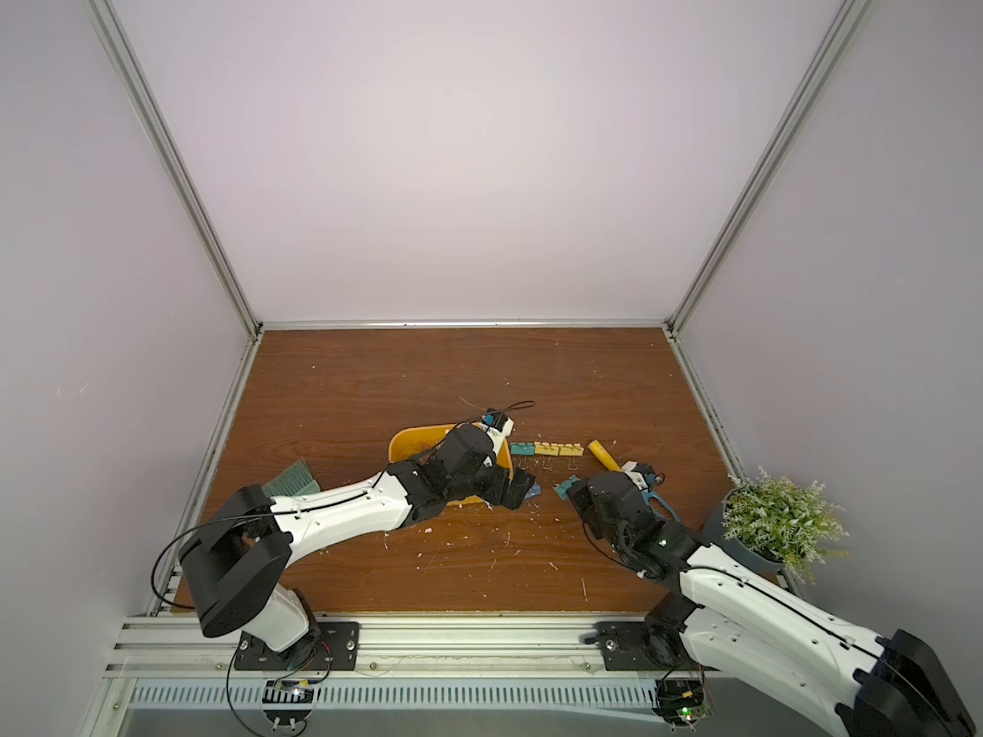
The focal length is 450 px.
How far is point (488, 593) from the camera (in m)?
0.80
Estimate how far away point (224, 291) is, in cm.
114.8
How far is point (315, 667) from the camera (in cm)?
72.6
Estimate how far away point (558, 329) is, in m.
1.25
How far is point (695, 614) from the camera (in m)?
0.65
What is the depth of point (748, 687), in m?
0.56
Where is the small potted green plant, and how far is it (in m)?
(814, 521), 0.684 m
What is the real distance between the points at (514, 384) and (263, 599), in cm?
77.4
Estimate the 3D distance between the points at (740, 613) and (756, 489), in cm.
32.8
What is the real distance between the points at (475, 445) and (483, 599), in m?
0.35
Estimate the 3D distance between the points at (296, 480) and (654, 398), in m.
0.85
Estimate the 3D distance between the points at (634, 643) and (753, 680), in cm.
21.9
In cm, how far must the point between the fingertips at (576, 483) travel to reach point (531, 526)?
12.4
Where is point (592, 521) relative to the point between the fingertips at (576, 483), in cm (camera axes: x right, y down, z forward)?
-1.2, 3.0, -12.3
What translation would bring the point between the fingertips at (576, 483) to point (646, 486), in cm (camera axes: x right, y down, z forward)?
9.2, -1.9, -9.3
